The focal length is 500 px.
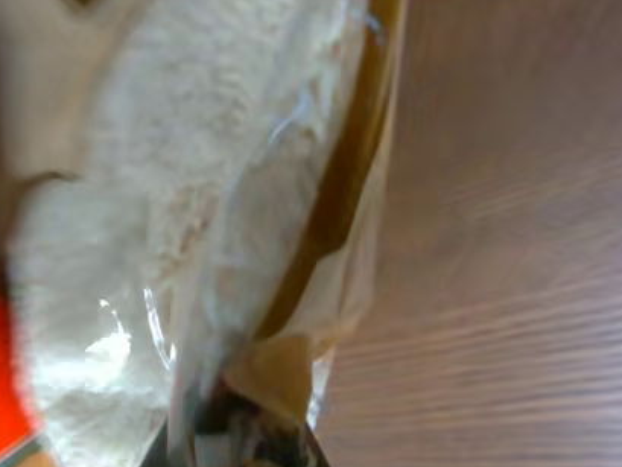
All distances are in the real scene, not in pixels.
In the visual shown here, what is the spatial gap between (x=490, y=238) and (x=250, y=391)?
0.080 m

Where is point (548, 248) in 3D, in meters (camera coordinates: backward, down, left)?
(-0.132, 0.004, -0.058)

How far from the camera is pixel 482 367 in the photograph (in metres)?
0.144

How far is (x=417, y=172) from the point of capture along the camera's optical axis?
5.34 inches

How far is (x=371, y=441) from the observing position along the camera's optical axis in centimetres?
16.0

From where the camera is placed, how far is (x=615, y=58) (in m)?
0.118

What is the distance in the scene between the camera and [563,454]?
0.144 metres

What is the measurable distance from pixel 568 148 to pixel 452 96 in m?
0.029

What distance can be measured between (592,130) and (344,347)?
8.6 cm

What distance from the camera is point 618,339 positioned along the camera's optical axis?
0.133 metres

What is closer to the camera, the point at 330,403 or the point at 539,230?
the point at 539,230

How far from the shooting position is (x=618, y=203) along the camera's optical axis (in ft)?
0.412

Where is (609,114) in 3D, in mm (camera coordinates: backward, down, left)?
(-122, -27, -67)

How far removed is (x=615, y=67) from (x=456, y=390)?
0.296ft

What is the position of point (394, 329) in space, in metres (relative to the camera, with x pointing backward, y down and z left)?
(-0.149, 0.028, -0.024)

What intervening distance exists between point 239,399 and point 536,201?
0.295ft

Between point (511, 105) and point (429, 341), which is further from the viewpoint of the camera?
point (429, 341)

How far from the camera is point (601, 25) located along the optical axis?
4.62 inches

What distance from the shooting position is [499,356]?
0.142 meters

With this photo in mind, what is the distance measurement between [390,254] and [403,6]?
65mm
